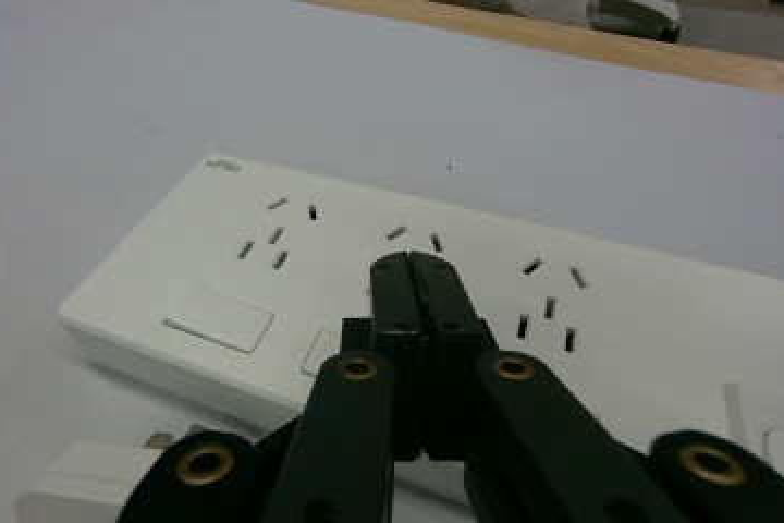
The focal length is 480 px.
Operator: the white power strip or the small white plug adapter nearer to camera
Format: JSON
Robot: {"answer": "small white plug adapter"}
Operator: Tell me if the rocker switch would slide into a 2.8 cm opening without touching the sides. Format: JSON
Robot: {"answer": true}
Operator: Give me the range from the camera to the rocker switch. In centimetres, please. A rough figure will do. Format: JSON
Robot: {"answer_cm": 13}
